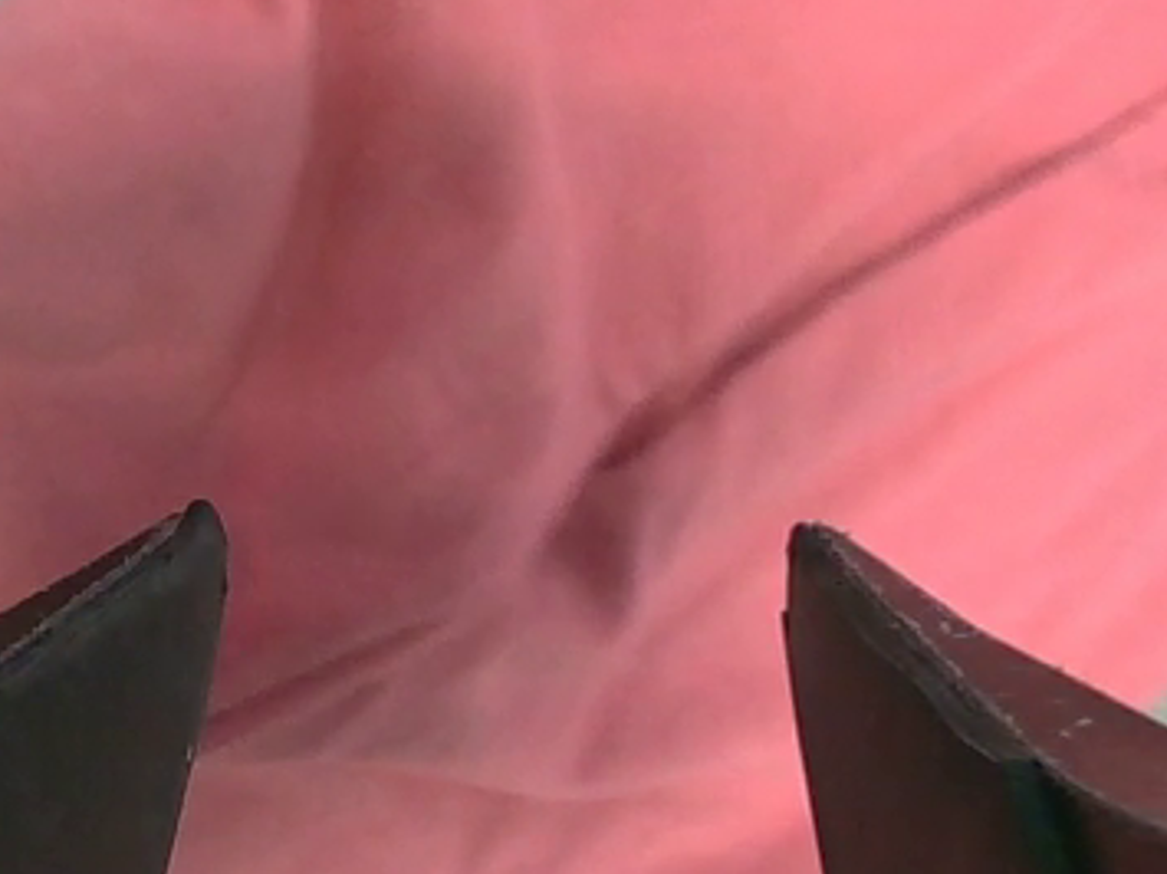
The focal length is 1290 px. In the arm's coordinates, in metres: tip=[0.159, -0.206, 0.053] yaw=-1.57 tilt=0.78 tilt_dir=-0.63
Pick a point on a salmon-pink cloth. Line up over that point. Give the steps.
Salmon-pink cloth: at (668, 77)
Spot straight below the gripper: (376, 456)
Gap right in the image ≈ 0.048 m
Gap up in the image ≈ 0.052 m
Image right, in the arm's axes = (cos(yaw), sin(yaw)) = (cos(-1.57), sin(-1.57)) = (0.001, -1.000)
Image up, in the arm's axes = (-sin(yaw), cos(yaw)) = (1.000, 0.001)
Move = gap right × image right + gap up × image up = 0.048 × (0.001, -1.000) + 0.052 × (1.000, 0.001) = (0.052, -0.048) m
Target = tip + move = (0.159, -0.206) + (0.052, -0.048) = (0.211, -0.254) m
Distance to move = √(0.052² + (-0.048)²) = 0.071 m
Lined up to begin with (within 0.02 m)? 0.071 ≥ 0.02, so no
